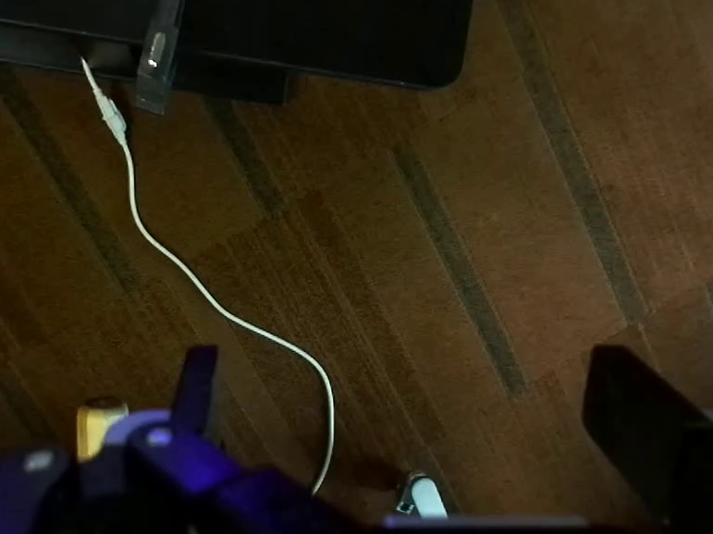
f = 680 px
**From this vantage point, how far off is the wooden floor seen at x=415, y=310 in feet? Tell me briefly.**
Approximately 4.9 feet.

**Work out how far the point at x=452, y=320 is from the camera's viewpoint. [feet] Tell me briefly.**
That's 5.0 feet.

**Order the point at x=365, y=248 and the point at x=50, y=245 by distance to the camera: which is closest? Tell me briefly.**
The point at x=50, y=245, by the look of it.

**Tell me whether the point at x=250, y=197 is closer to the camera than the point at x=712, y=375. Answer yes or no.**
Yes.

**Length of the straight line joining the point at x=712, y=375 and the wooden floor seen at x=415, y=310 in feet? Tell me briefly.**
Approximately 2.6 feet.

